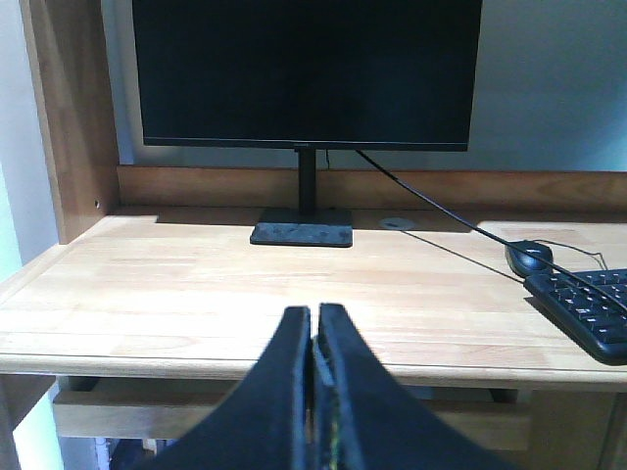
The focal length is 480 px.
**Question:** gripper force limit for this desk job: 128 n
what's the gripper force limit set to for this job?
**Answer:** the gripper force limit is 128 n.

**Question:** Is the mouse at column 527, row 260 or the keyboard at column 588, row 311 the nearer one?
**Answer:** the keyboard

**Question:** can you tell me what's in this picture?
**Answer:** a light wooden desk with a black monitor on a stand, plus a black mouse and keyboard off to the right, with dark gripper parts at the bottom.

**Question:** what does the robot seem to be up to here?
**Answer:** maybe working at a computer desk, but it's not clear

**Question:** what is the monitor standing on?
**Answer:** a wooden desk

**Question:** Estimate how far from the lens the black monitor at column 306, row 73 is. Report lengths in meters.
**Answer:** roughly 0.77 m

